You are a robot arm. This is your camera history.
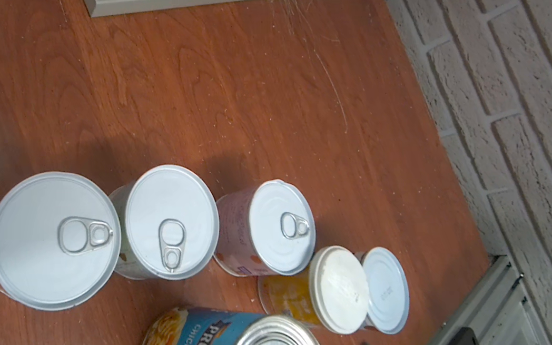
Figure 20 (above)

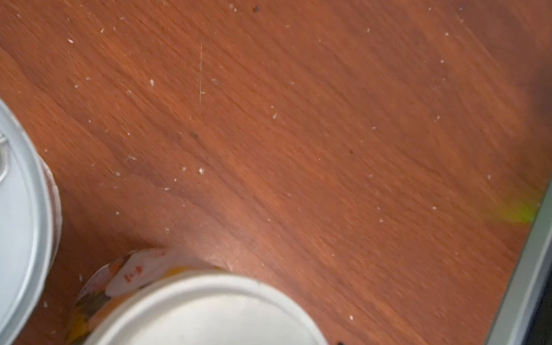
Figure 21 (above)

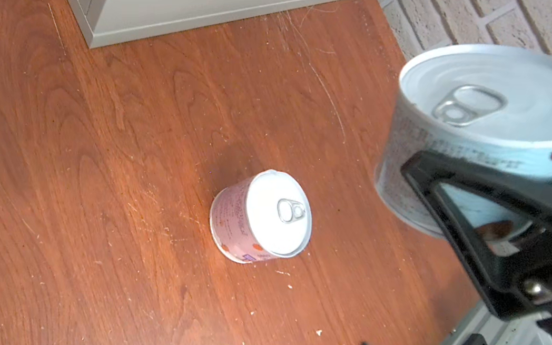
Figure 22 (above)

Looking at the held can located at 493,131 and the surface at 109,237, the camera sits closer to the held can located at 493,131.
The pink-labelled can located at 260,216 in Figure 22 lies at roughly 31.9 cm from the camera.
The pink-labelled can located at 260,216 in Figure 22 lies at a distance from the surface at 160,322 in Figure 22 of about 12.1 cm.
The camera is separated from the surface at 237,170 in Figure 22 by 39.5 cm.
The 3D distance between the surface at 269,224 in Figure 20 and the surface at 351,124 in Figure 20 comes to 27.4 cm.
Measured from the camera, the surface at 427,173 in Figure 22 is 18.0 cm away.
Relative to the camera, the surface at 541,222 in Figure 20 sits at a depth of 71.6 cm.
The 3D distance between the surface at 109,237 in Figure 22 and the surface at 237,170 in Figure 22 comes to 15.9 cm.
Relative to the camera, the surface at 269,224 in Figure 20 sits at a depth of 30.5 cm.
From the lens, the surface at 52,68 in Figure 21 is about 12.4 cm away.
